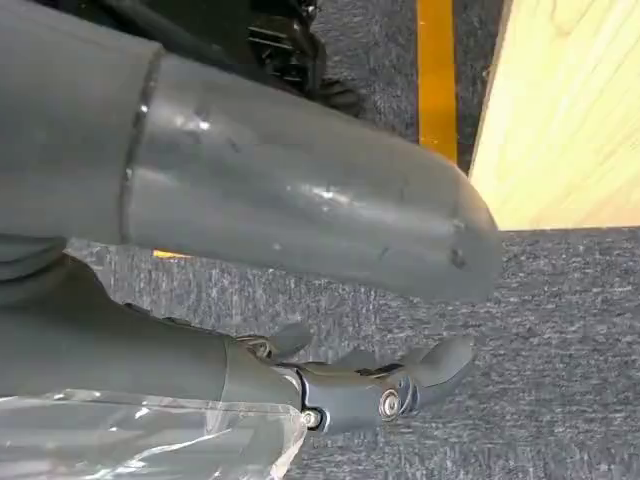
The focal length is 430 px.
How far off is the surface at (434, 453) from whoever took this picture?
63.9cm
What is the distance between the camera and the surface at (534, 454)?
60.5cm
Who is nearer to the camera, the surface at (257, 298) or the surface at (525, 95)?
the surface at (525, 95)
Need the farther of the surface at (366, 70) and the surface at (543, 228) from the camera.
the surface at (366, 70)
